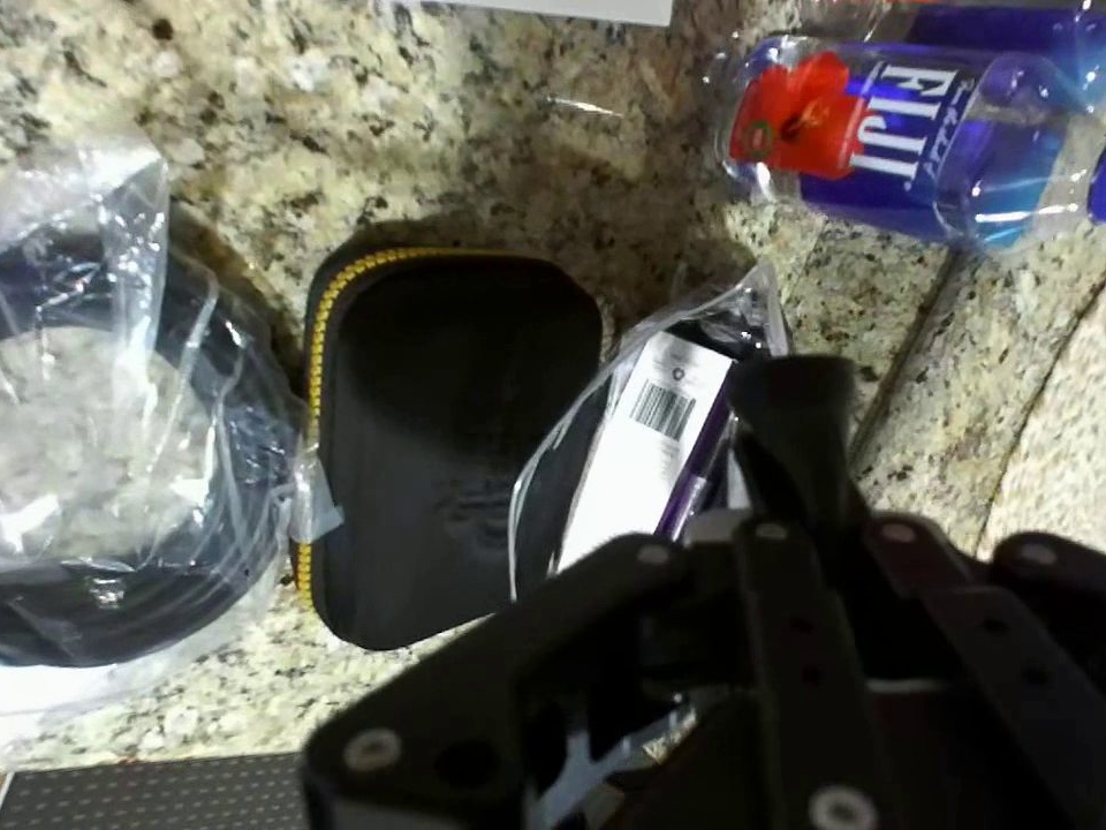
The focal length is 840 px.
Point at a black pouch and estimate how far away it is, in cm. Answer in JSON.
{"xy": [452, 332], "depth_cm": 26.6}
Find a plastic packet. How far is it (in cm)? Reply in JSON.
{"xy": [104, 474], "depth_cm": 25.9}
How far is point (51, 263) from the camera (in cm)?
20.2
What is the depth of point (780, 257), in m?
0.43
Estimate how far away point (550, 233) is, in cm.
33.5
